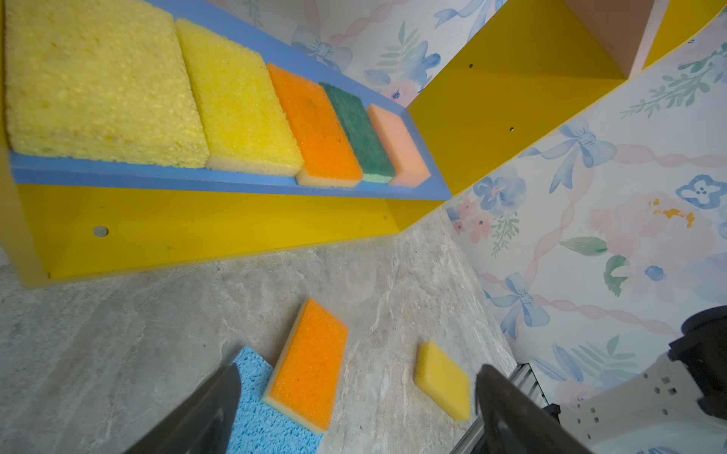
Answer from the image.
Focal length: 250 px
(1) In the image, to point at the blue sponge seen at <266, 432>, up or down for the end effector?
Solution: Down.
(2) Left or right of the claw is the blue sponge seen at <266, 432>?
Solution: Left.
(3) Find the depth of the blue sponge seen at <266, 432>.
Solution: Around 239 millimetres.
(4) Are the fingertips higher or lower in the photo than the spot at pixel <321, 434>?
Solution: Higher.
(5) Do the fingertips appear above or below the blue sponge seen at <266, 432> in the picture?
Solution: Above.
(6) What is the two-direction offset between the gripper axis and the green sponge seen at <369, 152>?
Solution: Right 18 millimetres, up 35 millimetres.
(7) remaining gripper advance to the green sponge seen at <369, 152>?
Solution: Around 237 millimetres.
